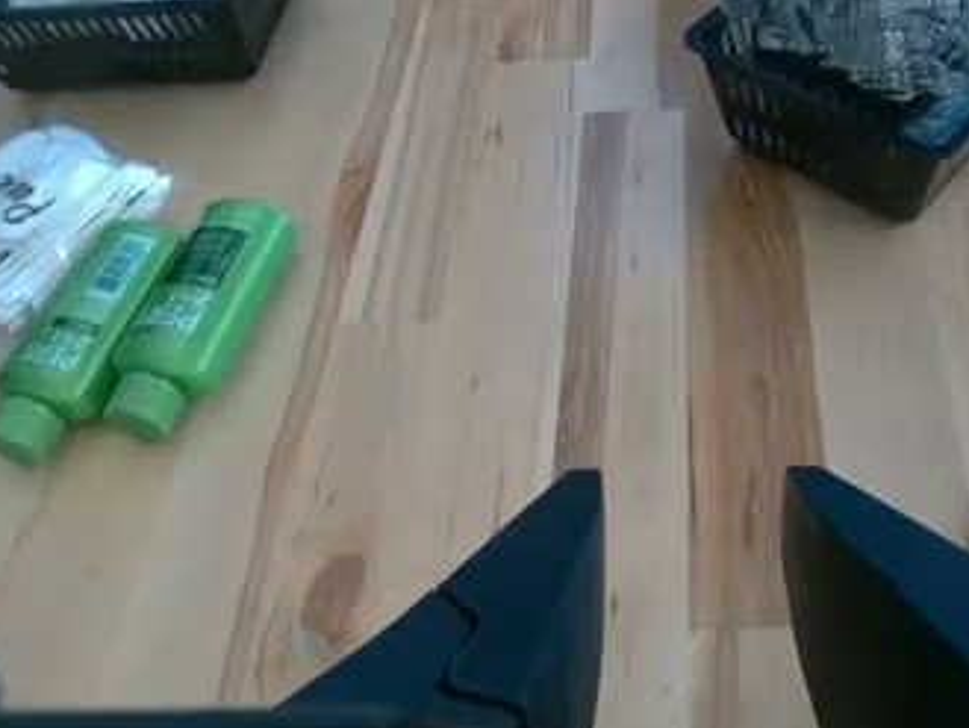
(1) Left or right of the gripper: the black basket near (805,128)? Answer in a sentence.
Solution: From the hand's current position, the black basket near (805,128) is to the right.
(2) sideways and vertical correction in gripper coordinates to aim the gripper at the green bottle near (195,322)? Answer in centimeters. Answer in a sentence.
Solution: Aligning the claw with the green bottle near (195,322) in the gripper's frame takes 15.9 centimeters to the left and 5.7 centimeters down.
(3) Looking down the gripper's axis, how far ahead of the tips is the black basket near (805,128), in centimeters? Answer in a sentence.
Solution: Depth-wise, along the approach, the black basket near (805,128) lies in front of the fingers by 26.0 centimeters.
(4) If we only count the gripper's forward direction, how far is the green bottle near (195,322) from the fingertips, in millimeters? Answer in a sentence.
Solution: Counting only the direction the gripper points, the green bottle near (195,322) is ahead of the jaw tips by 219 millimeters.
